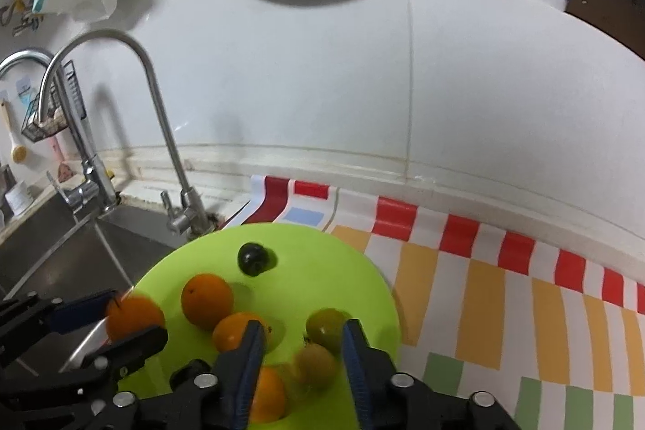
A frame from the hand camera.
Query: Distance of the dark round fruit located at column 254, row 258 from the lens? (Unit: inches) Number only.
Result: 8.9
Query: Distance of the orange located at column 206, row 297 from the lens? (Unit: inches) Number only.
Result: 7.3
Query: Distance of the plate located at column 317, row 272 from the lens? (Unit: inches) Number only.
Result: 8.9
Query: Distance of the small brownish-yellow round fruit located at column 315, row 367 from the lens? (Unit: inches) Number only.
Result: 5.9
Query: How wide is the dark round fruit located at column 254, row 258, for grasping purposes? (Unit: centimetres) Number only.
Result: 2.7
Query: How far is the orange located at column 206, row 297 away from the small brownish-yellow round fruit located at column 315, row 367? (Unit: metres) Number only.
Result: 0.088
